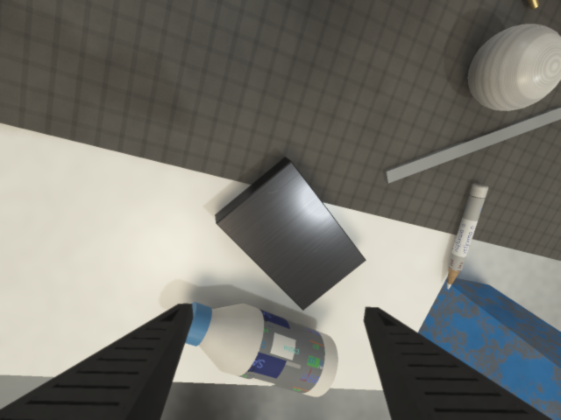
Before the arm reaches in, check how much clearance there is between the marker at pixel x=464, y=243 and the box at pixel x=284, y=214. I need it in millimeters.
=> 103 millimeters
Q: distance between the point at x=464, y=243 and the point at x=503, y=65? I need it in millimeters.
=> 159 millimeters
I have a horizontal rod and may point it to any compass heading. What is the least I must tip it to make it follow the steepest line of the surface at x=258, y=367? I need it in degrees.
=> 2 degrees
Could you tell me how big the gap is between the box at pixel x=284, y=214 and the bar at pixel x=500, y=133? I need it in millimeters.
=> 55 millimeters
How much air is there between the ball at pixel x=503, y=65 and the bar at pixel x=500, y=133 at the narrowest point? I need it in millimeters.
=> 29 millimeters
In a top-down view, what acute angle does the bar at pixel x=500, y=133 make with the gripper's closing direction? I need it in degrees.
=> 18 degrees
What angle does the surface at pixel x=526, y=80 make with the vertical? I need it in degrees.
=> 54 degrees
